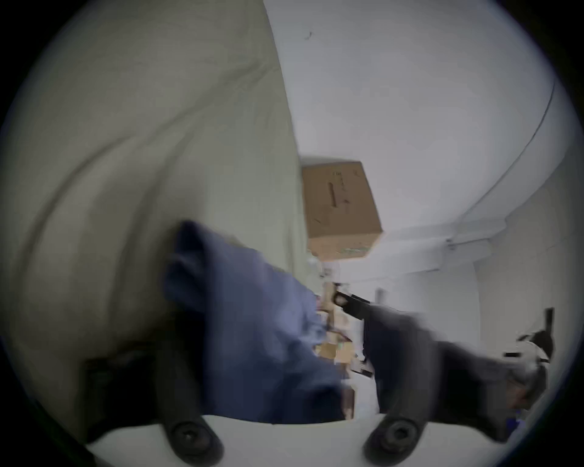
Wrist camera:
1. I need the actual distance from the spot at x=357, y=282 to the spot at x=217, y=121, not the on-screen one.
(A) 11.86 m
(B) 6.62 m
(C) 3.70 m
(C)
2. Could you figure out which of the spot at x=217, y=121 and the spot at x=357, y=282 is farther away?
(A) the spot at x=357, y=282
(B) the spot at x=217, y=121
(A)
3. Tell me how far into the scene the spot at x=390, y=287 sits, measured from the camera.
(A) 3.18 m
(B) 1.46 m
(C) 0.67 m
(A)
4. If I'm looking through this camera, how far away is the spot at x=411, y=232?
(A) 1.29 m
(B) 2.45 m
(B)
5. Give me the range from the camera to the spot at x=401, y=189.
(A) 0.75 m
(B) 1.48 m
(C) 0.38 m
(B)
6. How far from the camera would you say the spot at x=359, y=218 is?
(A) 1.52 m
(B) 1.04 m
(B)
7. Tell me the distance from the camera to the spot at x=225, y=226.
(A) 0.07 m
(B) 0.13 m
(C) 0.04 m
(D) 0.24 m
(B)
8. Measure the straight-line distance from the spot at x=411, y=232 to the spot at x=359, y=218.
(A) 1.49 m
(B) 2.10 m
(B)
